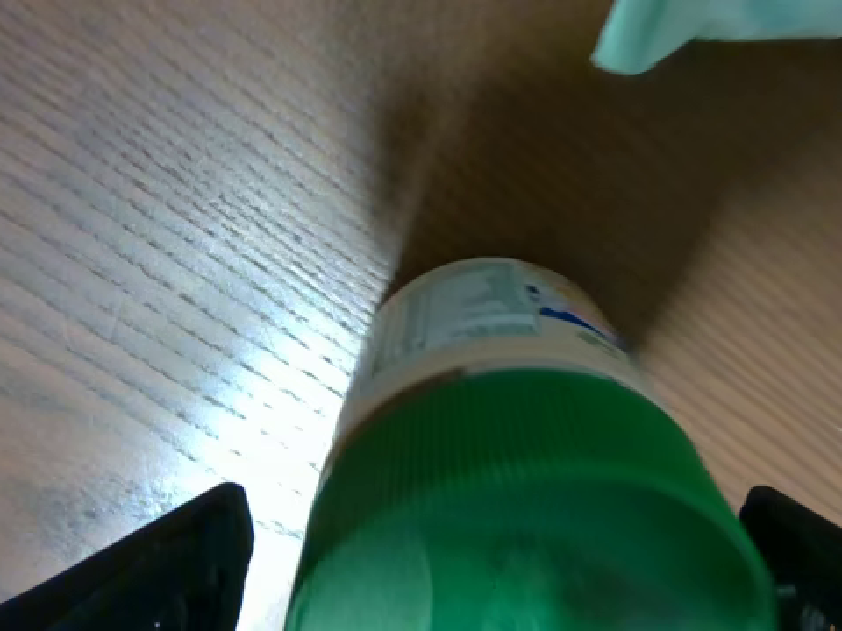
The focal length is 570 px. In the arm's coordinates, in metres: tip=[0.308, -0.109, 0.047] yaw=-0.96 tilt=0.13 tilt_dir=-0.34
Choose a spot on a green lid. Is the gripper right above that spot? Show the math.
Green lid: pixel (523, 510)
Where the gripper would land: (461, 359)
Error right in the picture ≈ 0.001 m
Error up in the picture ≈ 0.021 m, ignoring height (the point only appears below the landing spot because of the viewpoint)
Picture right, in the arm's axes = (cos(yaw), sin(yaw)) = (cos(-0.96), sin(-0.96)) = (0.574, -0.819)
Picture up, in the arm's axes = (-sin(yaw), cos(yaw)) = (0.819, 0.574)
Move = error right × picture right + error up × picture up = 0.001 × (0.574, -0.819) + 0.021 × (0.819, 0.574) = (0.018, 0.011) m
New position = tip + move = (0.308, -0.109) + (0.018, 0.011) = (0.326, -0.098) m
Distance to move = √(0.018² + 0.011²) = 0.021 m
Lined up (within 0.02 m)? 0.021 ≥ 0.02, so no
